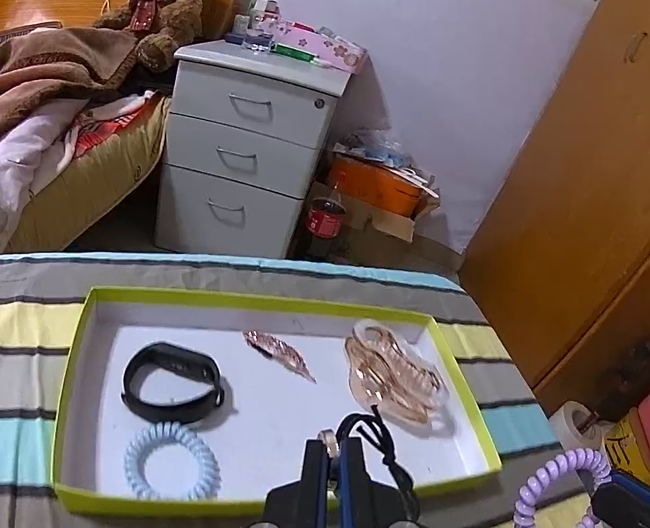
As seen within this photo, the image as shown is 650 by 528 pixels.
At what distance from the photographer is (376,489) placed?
0.290ft

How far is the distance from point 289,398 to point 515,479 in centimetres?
19.4

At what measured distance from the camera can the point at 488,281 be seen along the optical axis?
1.248 m

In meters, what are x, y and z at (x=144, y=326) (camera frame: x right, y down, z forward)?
(-0.134, 0.042, 0.284)

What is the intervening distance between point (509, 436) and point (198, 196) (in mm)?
949

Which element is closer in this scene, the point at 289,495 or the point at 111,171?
the point at 289,495

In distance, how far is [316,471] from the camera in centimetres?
9.4

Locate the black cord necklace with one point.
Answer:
(382, 445)

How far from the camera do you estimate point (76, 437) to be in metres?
0.194

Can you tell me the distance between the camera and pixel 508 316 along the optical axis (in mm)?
1034

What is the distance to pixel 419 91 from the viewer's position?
128.4 centimetres

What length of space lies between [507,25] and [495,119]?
1.155ft

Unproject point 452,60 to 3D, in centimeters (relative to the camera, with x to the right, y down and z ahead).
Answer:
(40.9, -69.4, 121.4)

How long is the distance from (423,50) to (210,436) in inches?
52.63

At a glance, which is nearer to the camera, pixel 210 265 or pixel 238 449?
pixel 238 449

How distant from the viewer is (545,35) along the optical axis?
1.114 m

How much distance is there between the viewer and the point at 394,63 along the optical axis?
1.245 metres

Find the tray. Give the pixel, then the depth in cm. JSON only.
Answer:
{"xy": [253, 464], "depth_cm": 22.4}

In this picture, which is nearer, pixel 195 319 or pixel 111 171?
pixel 195 319
